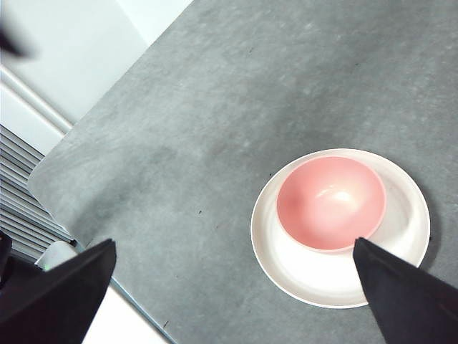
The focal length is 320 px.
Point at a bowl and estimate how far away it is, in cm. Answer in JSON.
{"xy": [331, 200], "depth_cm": 42.5}
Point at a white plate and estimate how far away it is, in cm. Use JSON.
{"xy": [323, 279], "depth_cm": 36.8}
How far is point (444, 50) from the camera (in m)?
0.483
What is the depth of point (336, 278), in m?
0.364
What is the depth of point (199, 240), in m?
0.470
